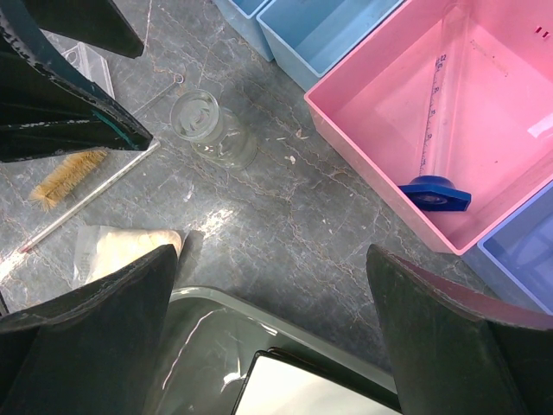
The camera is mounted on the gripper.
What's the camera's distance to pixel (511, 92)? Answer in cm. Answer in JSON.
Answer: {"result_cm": 27.3}
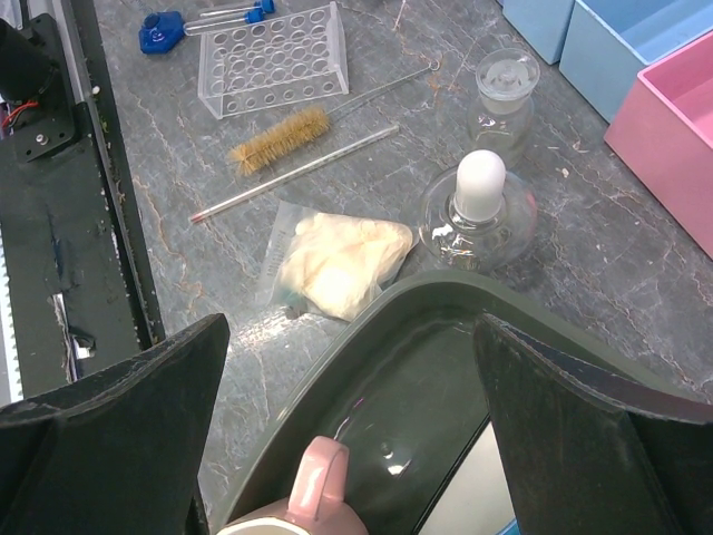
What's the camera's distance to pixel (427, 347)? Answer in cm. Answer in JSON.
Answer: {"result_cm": 31.6}
